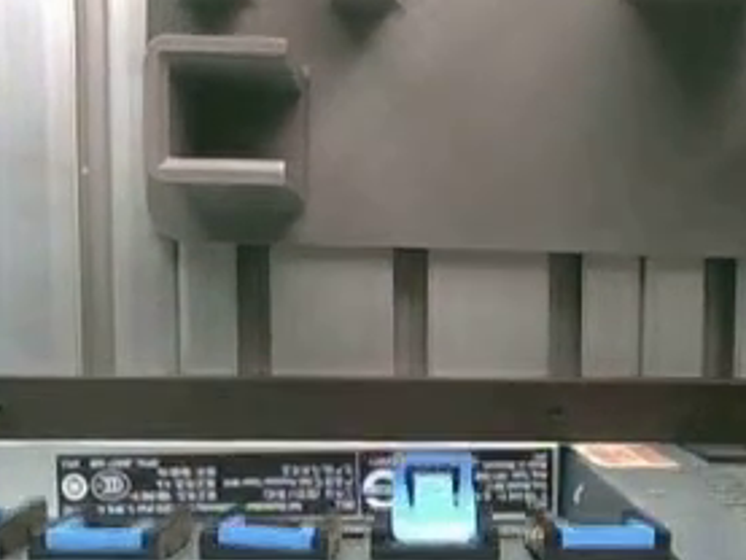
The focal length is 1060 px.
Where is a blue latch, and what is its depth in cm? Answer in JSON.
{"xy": [434, 512], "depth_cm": 13.7}
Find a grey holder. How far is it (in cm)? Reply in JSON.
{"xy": [224, 95], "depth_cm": 24.2}
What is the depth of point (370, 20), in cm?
26.0
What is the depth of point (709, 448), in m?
0.248
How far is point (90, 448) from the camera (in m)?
0.255
